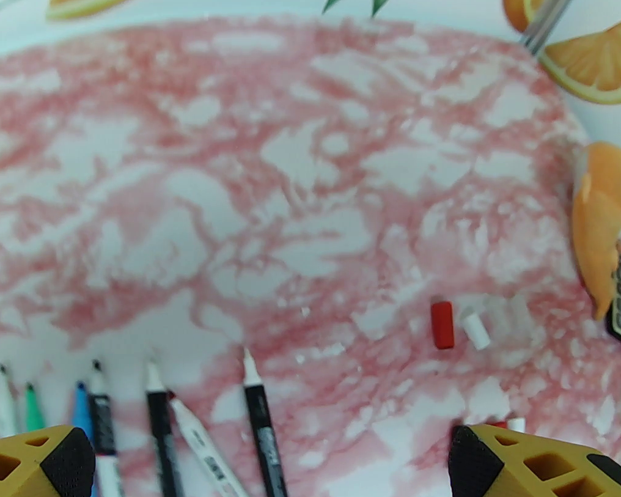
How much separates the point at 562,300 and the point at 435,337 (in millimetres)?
183

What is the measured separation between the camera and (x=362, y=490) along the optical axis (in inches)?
10.37

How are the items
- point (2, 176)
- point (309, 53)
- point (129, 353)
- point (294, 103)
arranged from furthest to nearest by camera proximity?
point (309, 53) > point (294, 103) > point (2, 176) > point (129, 353)

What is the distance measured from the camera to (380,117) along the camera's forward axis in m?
0.423

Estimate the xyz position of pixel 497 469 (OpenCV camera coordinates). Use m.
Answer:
(0.042, 0.048, 0.073)

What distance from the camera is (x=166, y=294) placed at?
0.294m

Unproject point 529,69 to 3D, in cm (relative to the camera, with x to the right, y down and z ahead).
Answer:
(38.4, -30.4, 57.7)

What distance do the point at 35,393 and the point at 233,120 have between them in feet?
0.976

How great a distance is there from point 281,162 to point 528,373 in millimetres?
305

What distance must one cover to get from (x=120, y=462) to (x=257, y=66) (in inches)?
15.73

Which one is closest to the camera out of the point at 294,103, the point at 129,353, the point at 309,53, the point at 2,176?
the point at 129,353

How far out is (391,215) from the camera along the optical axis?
37.0 centimetres

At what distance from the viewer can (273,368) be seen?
28.9 centimetres

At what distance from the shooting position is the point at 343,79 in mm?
437

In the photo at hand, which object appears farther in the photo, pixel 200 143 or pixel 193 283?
pixel 200 143

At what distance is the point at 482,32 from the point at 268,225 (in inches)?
22.38

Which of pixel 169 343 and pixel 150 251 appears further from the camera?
pixel 150 251

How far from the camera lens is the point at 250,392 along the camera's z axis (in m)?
0.266

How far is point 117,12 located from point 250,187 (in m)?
0.316

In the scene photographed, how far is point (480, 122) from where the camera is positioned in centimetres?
46.4

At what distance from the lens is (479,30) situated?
23.55 inches

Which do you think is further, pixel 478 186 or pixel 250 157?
pixel 478 186

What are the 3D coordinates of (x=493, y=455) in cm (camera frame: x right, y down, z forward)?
(4.2, 4.6, 7.7)
